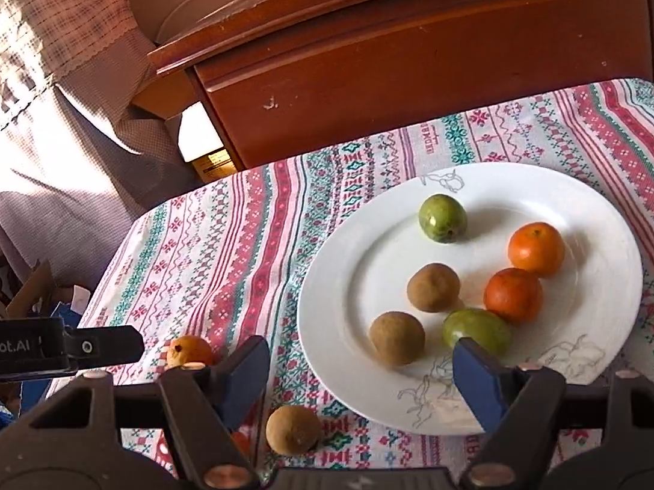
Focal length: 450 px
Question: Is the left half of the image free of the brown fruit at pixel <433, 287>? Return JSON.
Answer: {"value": "yes"}

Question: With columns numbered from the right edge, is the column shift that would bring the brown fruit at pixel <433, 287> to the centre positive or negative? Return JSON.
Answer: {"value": "positive"}

